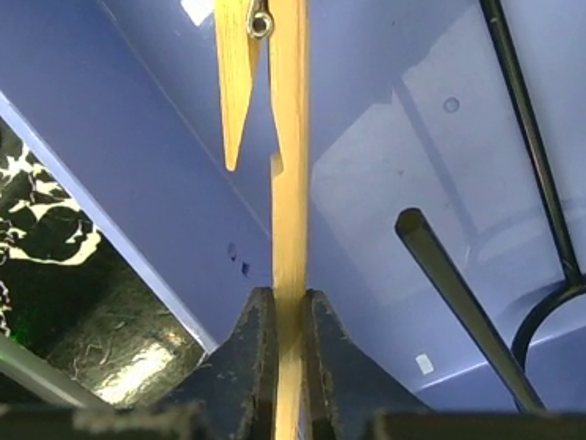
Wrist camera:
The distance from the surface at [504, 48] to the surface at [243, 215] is 3.9 inches.
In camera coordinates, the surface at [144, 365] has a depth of 3.7 inches.
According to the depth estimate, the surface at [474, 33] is 7.4 inches from the camera.
